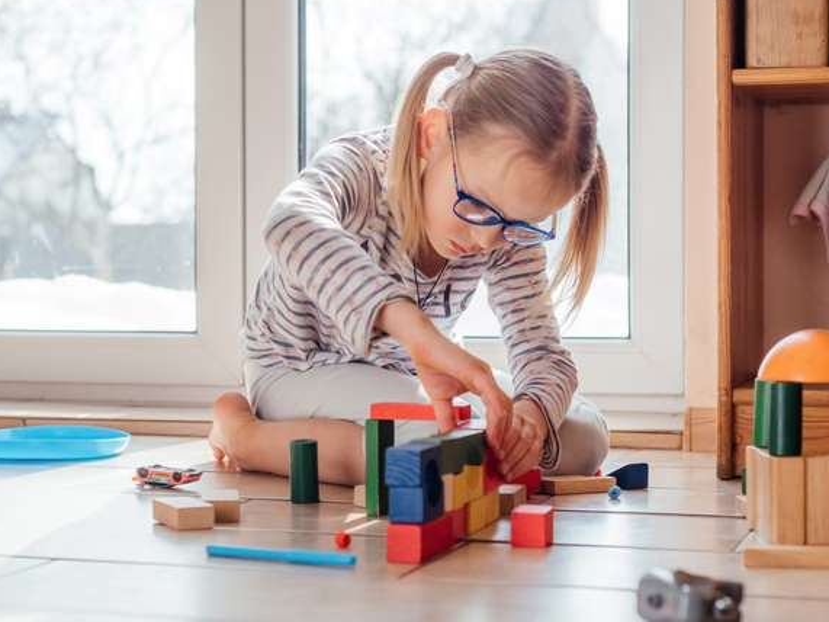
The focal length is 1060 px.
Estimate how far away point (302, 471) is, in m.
1.08
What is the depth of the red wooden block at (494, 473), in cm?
102.4
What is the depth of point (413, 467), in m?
0.79
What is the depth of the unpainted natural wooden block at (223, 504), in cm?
98.5
